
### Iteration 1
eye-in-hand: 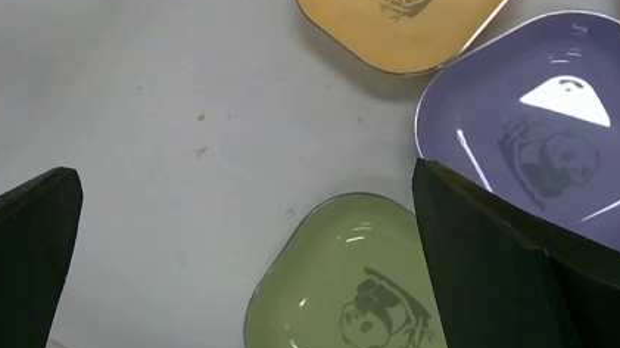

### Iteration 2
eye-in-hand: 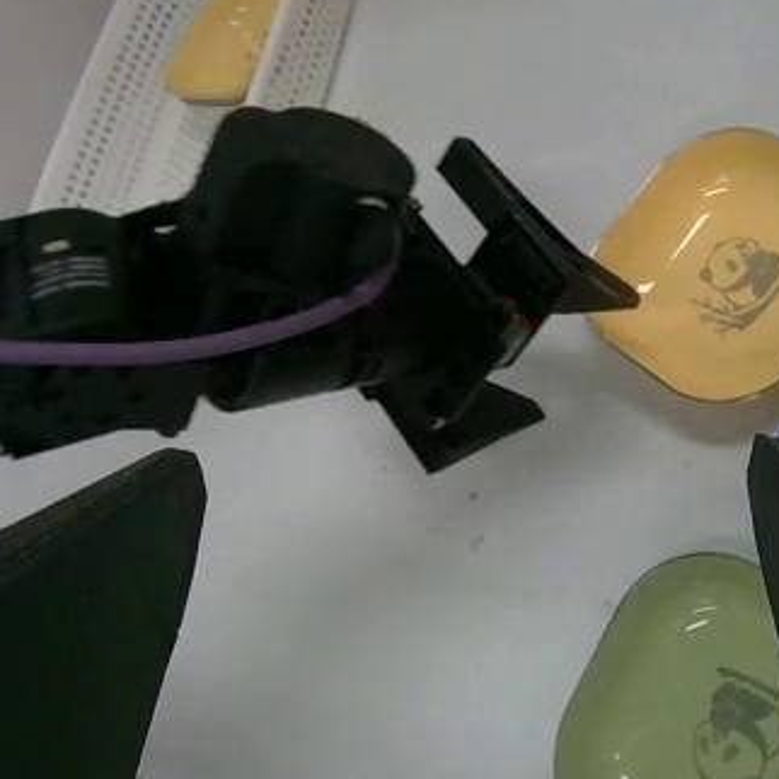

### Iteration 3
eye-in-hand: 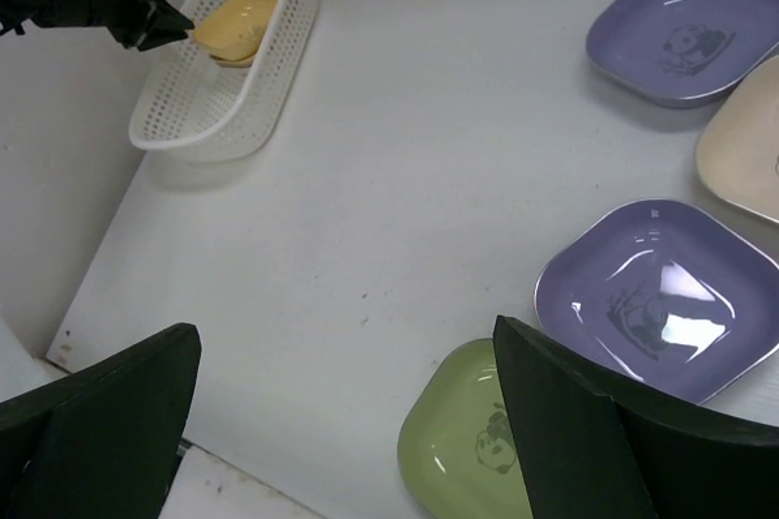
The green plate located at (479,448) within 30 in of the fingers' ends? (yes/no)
yes
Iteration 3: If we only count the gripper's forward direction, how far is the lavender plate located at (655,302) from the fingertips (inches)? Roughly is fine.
roughly 6 in
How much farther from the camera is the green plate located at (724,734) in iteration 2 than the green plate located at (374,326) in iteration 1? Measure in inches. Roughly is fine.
2 in
